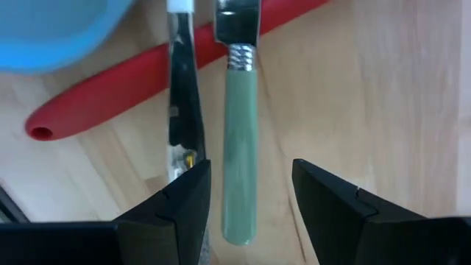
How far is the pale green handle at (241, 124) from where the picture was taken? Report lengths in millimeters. 104mm from the camera.
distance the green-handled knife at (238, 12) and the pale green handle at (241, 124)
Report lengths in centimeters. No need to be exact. About 4cm, straight-line.
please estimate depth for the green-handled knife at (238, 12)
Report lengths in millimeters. It's roughly 91mm from the lens.
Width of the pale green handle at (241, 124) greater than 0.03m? No
